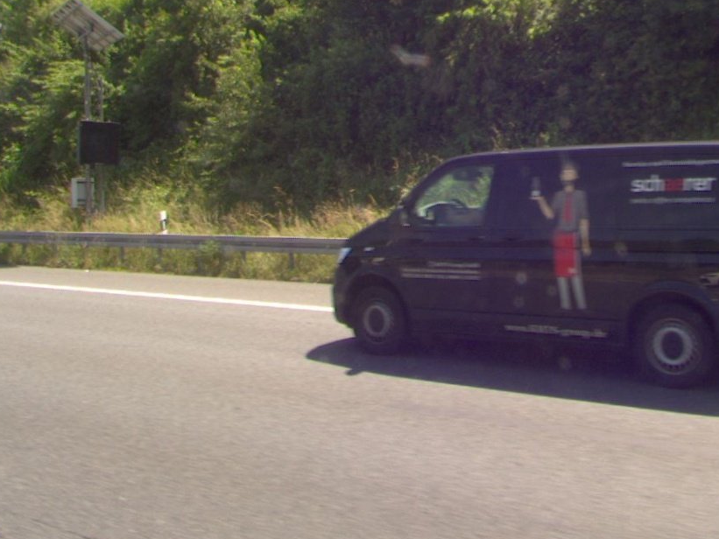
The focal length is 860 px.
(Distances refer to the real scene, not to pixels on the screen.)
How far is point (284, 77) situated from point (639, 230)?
21.2m

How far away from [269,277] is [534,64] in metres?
8.34

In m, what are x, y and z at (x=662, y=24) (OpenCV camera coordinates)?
(6.87, -5.36, 18.49)

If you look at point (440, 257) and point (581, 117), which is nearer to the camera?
point (440, 257)

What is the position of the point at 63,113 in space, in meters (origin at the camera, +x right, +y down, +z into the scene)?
(-9.70, -5.04, 30.14)

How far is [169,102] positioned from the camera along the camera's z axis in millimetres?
30686

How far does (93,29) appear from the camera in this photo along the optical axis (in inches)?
949

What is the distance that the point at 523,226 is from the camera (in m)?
7.39

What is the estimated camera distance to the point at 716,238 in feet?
20.7

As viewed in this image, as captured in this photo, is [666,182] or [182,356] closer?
[666,182]

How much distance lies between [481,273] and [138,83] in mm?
23636

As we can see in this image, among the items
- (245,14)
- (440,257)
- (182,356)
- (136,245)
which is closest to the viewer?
(440,257)

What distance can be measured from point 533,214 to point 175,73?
22.4m

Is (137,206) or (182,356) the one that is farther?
(137,206)

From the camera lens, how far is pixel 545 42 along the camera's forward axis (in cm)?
2063

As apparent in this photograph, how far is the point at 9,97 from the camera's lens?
3361 cm

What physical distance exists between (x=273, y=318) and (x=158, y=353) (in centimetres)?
244

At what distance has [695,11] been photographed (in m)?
17.2

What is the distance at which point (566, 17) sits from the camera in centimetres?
2076

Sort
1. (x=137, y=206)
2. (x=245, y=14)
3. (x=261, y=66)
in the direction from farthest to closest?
(x=245, y=14) → (x=137, y=206) → (x=261, y=66)

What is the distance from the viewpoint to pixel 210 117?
27.5 meters

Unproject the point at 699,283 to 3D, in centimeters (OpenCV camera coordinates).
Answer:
(262, 12, 638)

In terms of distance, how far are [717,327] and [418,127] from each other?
1664 cm
